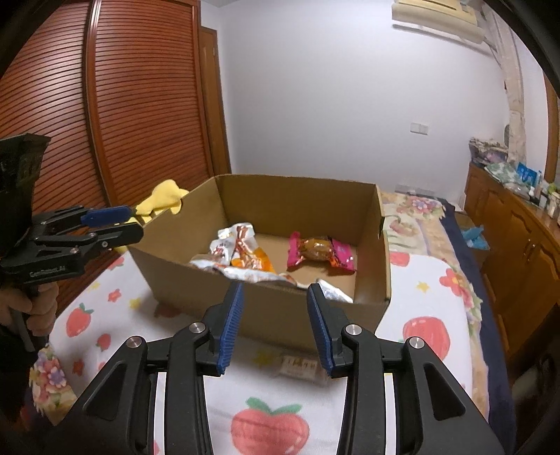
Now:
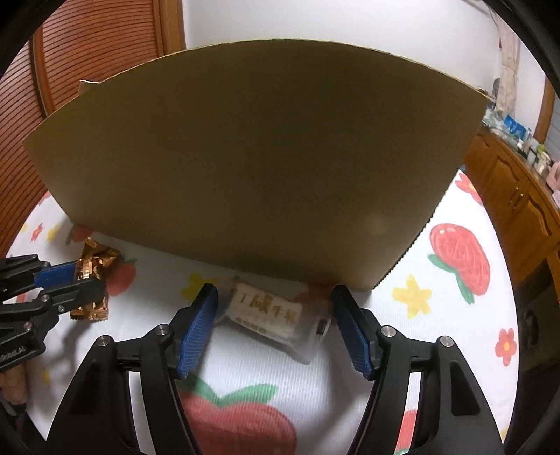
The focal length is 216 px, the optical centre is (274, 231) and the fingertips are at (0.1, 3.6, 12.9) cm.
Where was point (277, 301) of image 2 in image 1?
[305, 360]
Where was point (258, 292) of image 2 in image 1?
[296, 358]
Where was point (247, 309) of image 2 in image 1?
[291, 366]
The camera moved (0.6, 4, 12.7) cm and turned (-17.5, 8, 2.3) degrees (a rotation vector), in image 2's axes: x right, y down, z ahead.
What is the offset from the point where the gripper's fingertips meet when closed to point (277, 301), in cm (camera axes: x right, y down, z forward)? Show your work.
In image 1: (305, 360)
Lens distortion: too large to triangulate
Estimated depth: about 11.0 cm
Right of the camera = (x - centre x) * depth / focal length = (277 - 274) * 11.0 / 216 = 0.2 cm
Down from the camera = (y - centre y) * depth / focal length = (301 - 231) * 11.0 / 216 = 3.6 cm
Offset = (right, down, depth) - fingertips = (0.2, 3.6, 11.0) - (0.1, 3.6, 12.9) = (0.1, 0.0, -1.9) cm
Would closing now pinch that exact spot? yes
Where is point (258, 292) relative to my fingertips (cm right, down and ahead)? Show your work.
In image 1: (296, 358)
Lens distortion: too large to triangulate
Estimated depth: about 11.4 cm
Right of the camera = (x - centre x) * depth / focal length = (258 - 274) * 11.4 / 216 = -0.8 cm
Down from the camera = (y - centre y) * depth / focal length = (292 - 231) * 11.4 / 216 = 3.2 cm
Offset = (right, down, depth) - fingertips = (-0.8, 3.2, 11.4) - (0.1, 3.6, 12.9) = (-0.9, -0.4, -1.5) cm
Would closing now pinch that exact spot? yes
